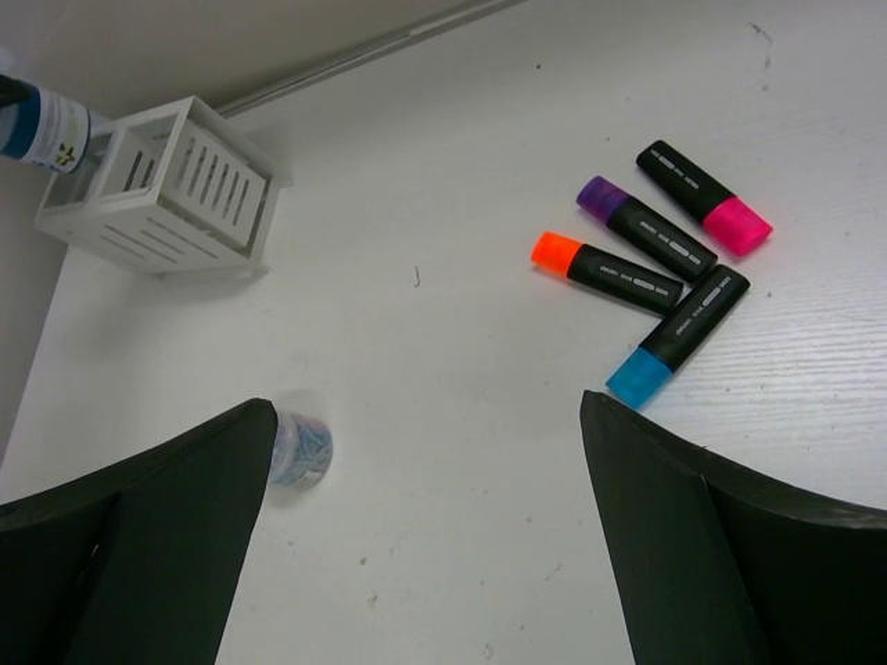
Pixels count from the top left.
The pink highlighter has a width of 2.4 cm.
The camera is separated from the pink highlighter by 33.9 cm.
